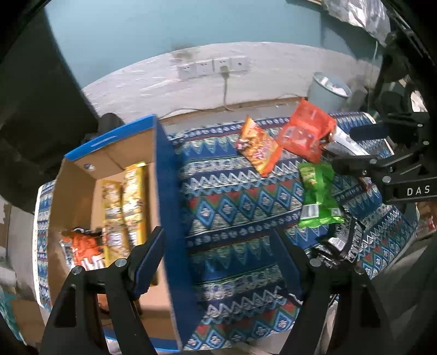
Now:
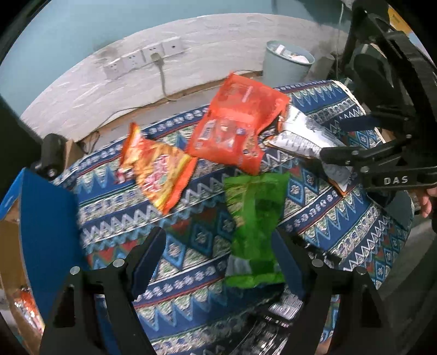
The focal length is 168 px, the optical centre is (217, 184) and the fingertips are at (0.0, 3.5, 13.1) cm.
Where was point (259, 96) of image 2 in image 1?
[320, 117]
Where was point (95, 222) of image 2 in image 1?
[205, 174]
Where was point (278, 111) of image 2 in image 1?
[329, 128]
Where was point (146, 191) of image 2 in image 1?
[256, 158]
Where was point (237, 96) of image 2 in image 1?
[307, 115]
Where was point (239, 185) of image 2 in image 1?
[309, 166]
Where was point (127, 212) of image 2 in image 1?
[233, 172]
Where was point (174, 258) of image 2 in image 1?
[265, 207]
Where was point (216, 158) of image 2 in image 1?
[294, 149]
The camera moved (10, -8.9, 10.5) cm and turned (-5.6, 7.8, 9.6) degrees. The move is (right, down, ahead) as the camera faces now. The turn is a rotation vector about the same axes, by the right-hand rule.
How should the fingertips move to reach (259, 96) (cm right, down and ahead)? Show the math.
In image 1: (320, 117)
Lens distortion: too large to triangulate
Estimated depth ≈ 20.8 cm
Right of the camera ≈ 5.9 cm
Down from the camera ≈ -12.4 cm
Offset = (right, down, depth) - fingertips = (5.9, -12.4, 20.8) - (0.0, 3.5, 13.1) = (5.9, -15.9, 7.7) cm
Between the fingers? no
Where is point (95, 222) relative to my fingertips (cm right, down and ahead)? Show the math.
In image 1: (205, 174)
Lens distortion: too large to triangulate
Estimated depth ≈ 17.9 cm
Right of the camera ≈ -16.5 cm
Down from the camera ≈ 5.2 cm
Offset = (right, down, depth) - fingertips = (-16.5, 5.2, 17.9) - (0.0, 3.5, 13.1) = (-16.5, 1.7, 4.8) cm
Between the fingers? no
